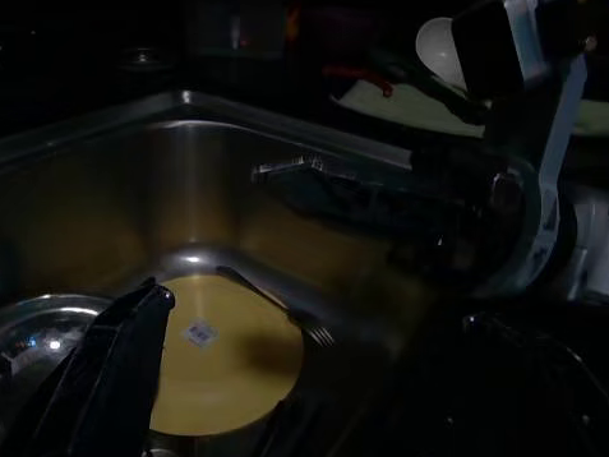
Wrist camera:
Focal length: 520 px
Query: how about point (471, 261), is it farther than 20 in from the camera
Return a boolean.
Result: False
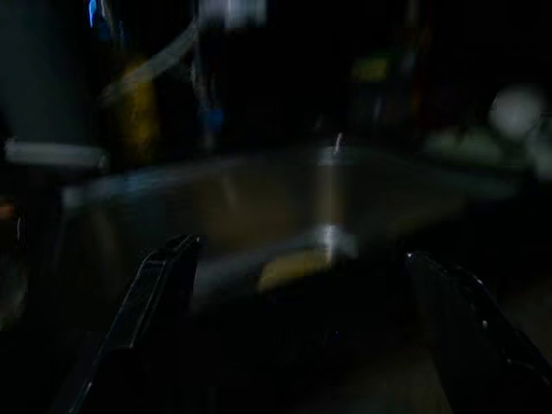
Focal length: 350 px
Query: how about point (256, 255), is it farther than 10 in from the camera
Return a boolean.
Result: True
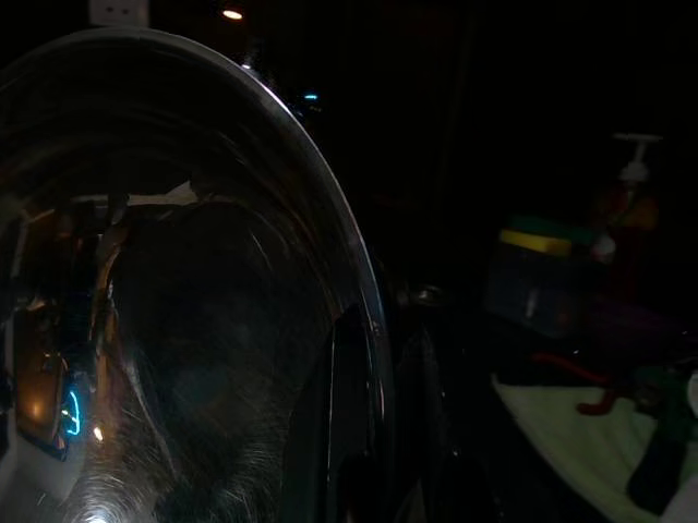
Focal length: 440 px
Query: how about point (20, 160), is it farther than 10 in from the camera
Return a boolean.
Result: False
